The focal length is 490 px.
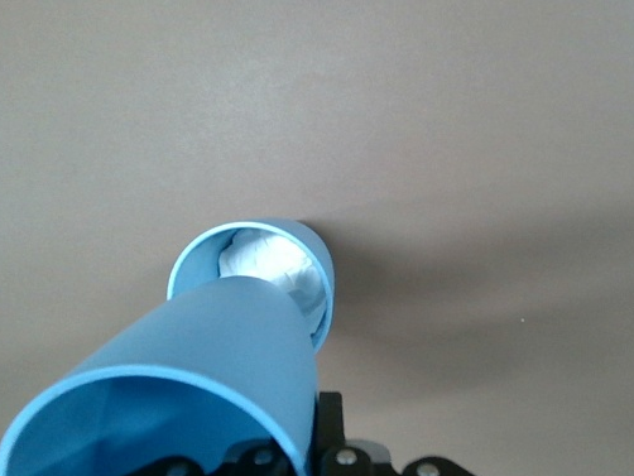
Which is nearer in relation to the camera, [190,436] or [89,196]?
[190,436]

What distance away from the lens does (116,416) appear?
168 millimetres

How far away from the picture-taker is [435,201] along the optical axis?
318 millimetres

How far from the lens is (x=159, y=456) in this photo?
0.570ft

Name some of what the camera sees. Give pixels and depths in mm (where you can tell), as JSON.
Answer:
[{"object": "held blue cup", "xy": [174, 407], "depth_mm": 188}, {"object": "standing blue cup", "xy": [274, 272]}]

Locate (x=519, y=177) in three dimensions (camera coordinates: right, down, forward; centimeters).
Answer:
(13.2, -3.9, 30.9)

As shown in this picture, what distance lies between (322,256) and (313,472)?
0.546 feet

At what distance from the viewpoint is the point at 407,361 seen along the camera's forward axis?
0.336 meters

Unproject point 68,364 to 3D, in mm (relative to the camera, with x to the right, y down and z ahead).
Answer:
(-182, 93, 368)

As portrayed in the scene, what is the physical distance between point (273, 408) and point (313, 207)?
0.718 ft

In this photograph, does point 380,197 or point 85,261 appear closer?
point 380,197

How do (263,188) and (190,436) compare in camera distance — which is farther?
(263,188)

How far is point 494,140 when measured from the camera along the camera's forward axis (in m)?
0.308

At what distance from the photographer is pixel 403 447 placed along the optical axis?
1.131 ft

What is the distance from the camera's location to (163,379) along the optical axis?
0.623ft

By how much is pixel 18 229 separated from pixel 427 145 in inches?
11.47

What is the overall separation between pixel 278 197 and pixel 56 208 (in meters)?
0.158

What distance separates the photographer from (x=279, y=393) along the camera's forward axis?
0.128 metres
